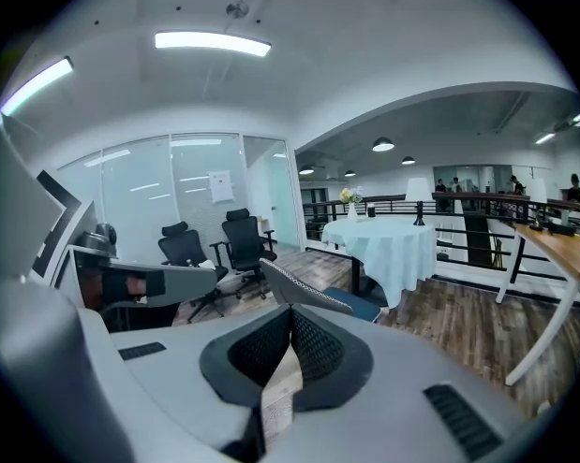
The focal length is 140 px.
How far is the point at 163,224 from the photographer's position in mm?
1524

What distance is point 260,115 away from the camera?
2.214 m

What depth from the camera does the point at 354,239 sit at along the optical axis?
0.897 m

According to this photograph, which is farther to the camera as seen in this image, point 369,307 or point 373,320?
point 369,307

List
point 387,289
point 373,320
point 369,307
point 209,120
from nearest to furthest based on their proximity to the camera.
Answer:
point 373,320 → point 369,307 → point 387,289 → point 209,120

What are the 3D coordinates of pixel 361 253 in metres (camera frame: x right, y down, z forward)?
(0.484, 0.146, 0.894)

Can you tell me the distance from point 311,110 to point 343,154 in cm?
353.0

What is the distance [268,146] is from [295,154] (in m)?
0.663

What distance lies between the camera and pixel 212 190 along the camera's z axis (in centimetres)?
189.0

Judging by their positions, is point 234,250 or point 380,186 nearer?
point 234,250

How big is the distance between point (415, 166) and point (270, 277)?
6.291 m

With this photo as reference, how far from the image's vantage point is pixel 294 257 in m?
2.729

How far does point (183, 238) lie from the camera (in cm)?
155.7

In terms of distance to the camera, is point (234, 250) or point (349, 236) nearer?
point (349, 236)

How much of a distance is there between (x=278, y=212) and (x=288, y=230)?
1.652 feet

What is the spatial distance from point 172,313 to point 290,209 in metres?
2.905

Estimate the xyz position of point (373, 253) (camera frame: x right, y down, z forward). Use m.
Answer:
(0.539, 0.145, 0.829)

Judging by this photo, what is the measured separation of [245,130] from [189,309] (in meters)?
2.841

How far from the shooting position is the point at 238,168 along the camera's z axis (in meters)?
2.103

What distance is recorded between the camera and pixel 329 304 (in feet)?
1.212

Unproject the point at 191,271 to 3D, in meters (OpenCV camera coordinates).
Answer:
(-0.073, 0.029, 0.090)

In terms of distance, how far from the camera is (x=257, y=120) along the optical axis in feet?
7.210

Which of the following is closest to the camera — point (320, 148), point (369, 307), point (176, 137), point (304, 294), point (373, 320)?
point (304, 294)
